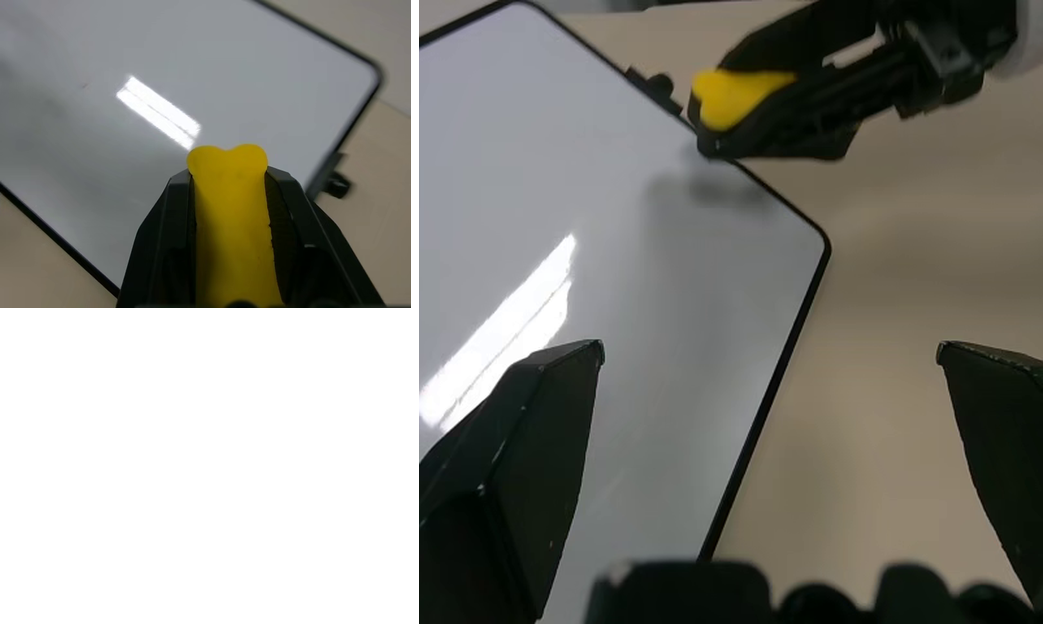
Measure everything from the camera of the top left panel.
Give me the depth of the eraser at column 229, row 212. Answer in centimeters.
9 cm
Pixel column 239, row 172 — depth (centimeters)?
9 cm
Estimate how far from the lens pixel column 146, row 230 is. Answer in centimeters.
7 cm
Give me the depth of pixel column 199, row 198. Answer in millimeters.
89 mm
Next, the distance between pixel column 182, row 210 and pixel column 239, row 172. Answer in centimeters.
3 cm
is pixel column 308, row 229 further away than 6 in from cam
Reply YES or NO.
NO
